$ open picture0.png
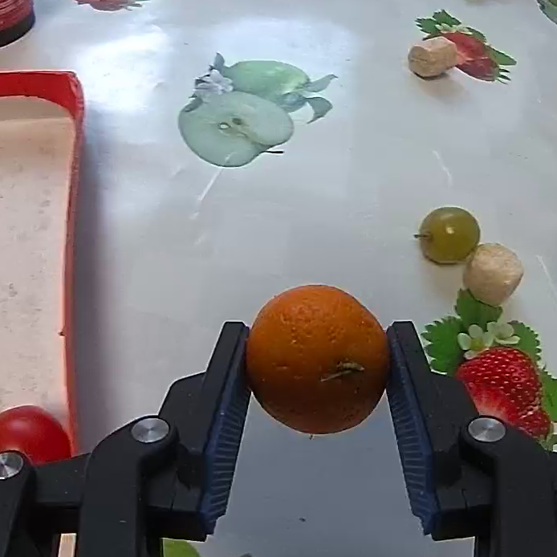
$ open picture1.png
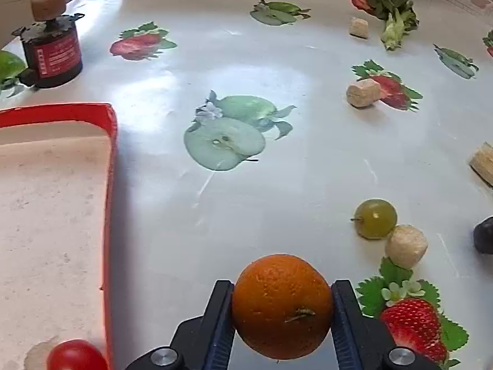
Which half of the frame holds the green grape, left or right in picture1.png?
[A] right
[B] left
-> A
